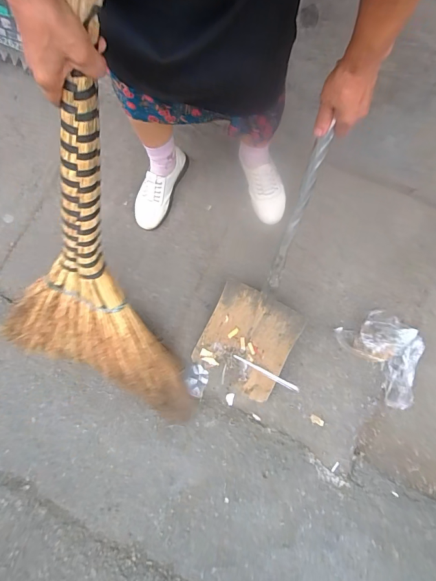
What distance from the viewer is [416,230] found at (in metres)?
0.904

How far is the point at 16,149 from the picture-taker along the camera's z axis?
1053mm

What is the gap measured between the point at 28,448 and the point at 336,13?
1363 mm

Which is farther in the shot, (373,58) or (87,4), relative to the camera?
(373,58)

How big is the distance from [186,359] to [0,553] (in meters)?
0.537

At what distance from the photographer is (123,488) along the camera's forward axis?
0.793m

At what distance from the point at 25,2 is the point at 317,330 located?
785 millimetres

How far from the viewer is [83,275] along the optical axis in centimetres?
62.3

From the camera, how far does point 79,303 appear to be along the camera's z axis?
2.262 ft

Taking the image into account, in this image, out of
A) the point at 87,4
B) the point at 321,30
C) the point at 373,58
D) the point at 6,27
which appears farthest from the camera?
the point at 321,30

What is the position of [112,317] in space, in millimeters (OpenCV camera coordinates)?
(-202, 51, 706)

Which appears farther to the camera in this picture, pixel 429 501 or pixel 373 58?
pixel 429 501

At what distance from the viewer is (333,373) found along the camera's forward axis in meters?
0.878

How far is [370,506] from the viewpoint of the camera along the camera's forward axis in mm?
793

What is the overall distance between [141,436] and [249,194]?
641 millimetres

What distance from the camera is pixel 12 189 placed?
1.032 metres

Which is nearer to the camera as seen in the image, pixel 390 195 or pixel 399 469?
pixel 399 469

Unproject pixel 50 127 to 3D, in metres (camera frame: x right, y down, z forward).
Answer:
(-0.468, -0.457, 1.034)

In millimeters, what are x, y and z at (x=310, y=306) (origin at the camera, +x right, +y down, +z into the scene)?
(230, 41, 915)

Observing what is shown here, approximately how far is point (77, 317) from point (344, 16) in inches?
42.21

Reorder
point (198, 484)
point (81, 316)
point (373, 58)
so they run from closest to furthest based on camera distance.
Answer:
point (373, 58) → point (81, 316) → point (198, 484)

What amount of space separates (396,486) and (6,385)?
3.008 feet

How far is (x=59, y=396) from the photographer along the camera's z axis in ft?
2.796
